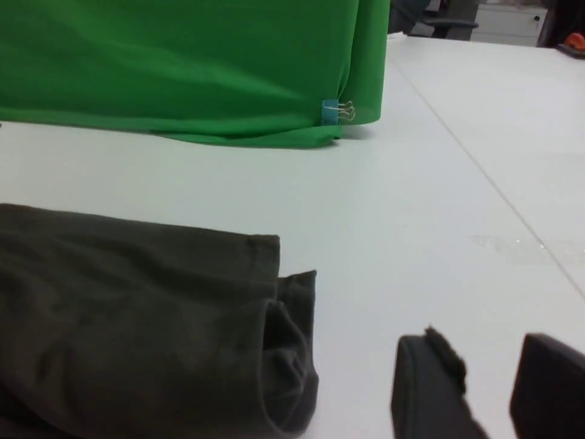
(1) How far does the surface at (396, 66) sit from the surface at (54, 362) in inches? Format: JSON
Solution: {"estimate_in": 34.9}
(2) Give me the depth of the surface at (54, 362). Answer in inches. Format: JSON
Solution: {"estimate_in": 11.2}
(3) Estimate the distance between the camera and the surface at (555, 416). Answer in inches. Format: JSON
Solution: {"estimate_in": 3.9}
(4) Identify the one closer to the camera: the surface at (428, 230) or the surface at (396, 66). Format: JSON
Solution: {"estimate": "surface at (428, 230)"}
(5) Report the depth value at the surface at (554, 403). Answer in inches. Format: JSON
Solution: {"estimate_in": 3.9}
(6) what depth is the surface at (123, 56) at
Answer in inches. Format: JSON
Solution: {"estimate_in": 24.6}
